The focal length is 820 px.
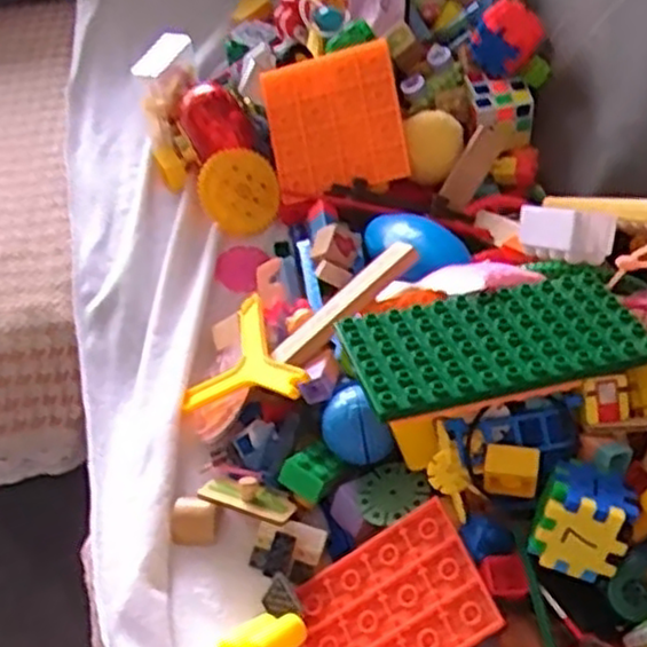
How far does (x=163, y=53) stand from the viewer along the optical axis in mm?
836

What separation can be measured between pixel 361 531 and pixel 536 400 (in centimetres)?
14.9

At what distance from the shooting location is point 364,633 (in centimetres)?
50.6

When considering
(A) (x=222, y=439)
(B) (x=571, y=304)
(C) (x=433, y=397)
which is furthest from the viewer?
(A) (x=222, y=439)

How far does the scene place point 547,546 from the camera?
46.4 centimetres

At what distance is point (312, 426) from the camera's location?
62.0cm

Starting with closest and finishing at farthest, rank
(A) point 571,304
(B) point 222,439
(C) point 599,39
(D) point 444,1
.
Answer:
(A) point 571,304 < (B) point 222,439 < (C) point 599,39 < (D) point 444,1

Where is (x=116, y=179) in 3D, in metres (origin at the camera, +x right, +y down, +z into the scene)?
(-0.208, -0.144, 0.850)

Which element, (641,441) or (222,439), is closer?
(641,441)

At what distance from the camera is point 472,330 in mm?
519

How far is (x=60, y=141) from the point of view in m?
0.924

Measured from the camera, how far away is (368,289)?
613 mm

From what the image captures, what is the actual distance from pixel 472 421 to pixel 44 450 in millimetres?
441

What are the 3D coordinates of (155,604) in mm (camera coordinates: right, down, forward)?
(-111, 185, 534)

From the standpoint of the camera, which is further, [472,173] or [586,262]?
[472,173]

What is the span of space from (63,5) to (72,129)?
0.812 feet

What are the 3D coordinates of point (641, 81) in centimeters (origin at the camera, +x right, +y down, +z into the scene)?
(27.2, -20.5, 70.0)

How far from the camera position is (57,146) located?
0.905m

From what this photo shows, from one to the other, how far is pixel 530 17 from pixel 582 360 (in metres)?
0.404

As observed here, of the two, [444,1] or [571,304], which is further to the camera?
[444,1]

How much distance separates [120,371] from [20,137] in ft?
1.184

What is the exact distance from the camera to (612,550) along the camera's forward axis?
1.484 ft

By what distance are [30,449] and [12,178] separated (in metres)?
0.296
